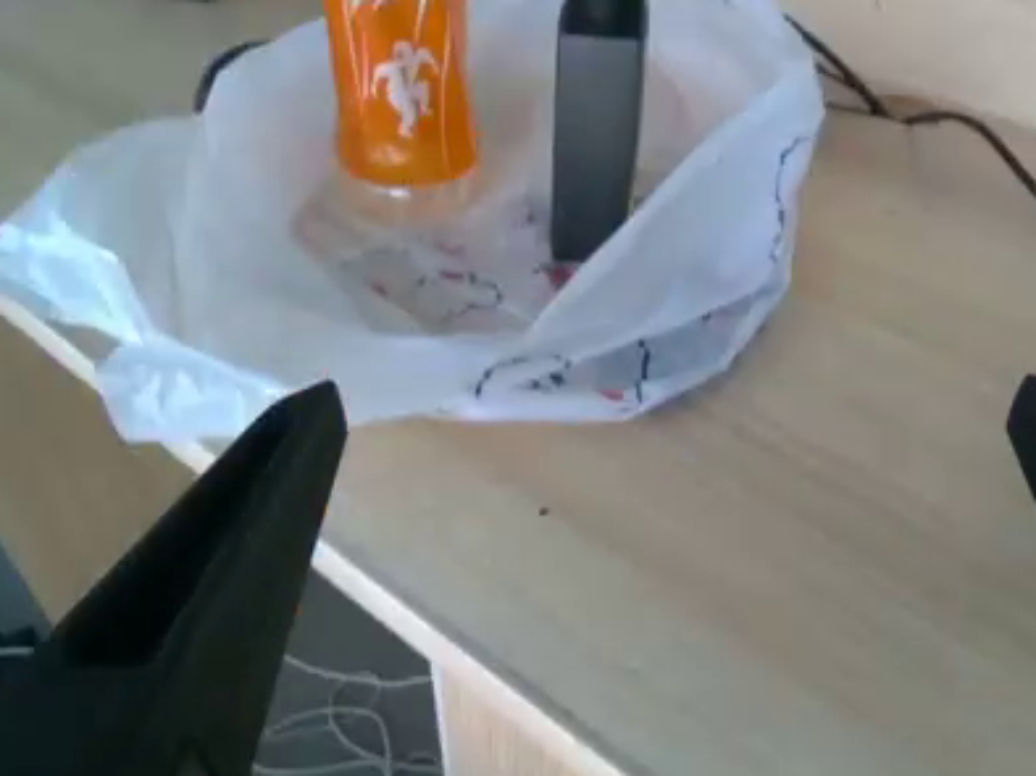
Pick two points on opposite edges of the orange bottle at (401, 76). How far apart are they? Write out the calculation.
Actual size ~ 5.2 cm
Edge pixels: (335, 81), (466, 72)
Size in pixels = sqrt((466 - 335)**2 + (81 - 72)**2) = 131 px
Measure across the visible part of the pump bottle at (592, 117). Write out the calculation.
Actual size ~ 3.1 cm
Edge pixels: (556, 115), (640, 121)
Size in pixels = sqrt((640 - 556)**2 + (121 - 115)**2) = 84 px
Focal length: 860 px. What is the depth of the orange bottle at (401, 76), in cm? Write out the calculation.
Depth = focal length * actual size / size in pixels = 860 * 5.2 / 131 = 34.1 cm
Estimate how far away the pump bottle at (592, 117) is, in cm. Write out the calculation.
Depth = focal length * actual size / size in pixels = 860 * 3.1 / 84 = 31.7 cm
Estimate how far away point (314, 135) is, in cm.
37.4
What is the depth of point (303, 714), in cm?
118.5
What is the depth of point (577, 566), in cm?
24.7
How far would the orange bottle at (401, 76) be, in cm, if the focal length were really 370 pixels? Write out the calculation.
Depth = focal length * actual size / size in pixels = 370 * 5.2 / 131 = 14.7 cm
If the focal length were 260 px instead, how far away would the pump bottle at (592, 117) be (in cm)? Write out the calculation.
Depth = focal length * actual size / size in pixels = 260 * 3.1 / 84 = 9.6 cm
